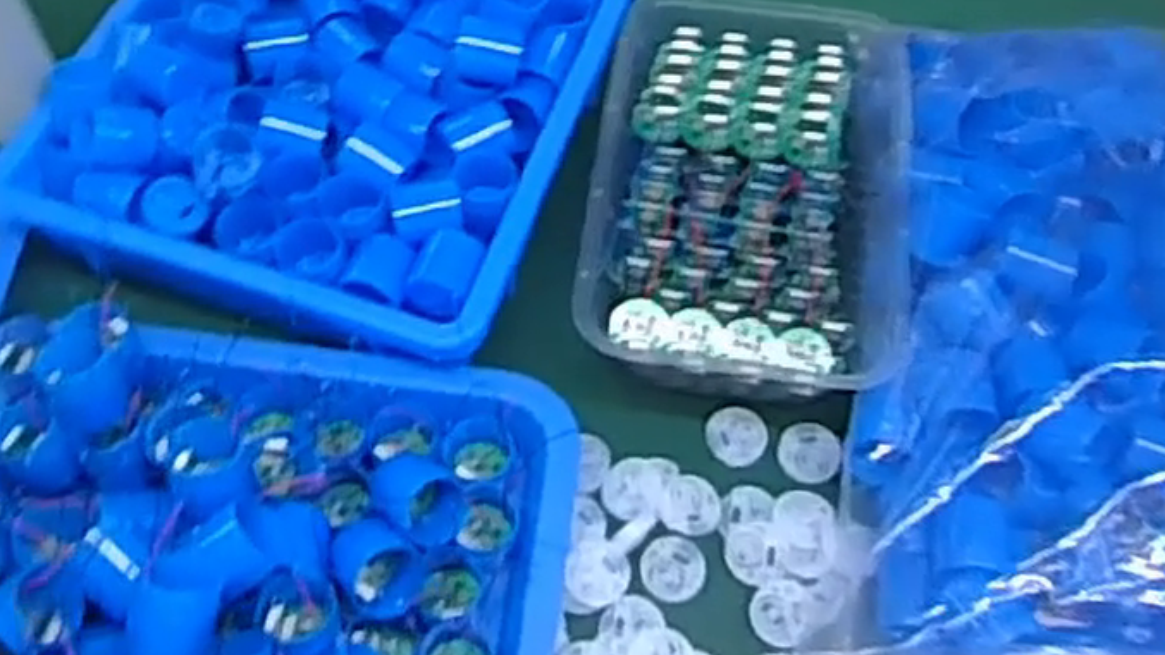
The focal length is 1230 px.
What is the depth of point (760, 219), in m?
0.561
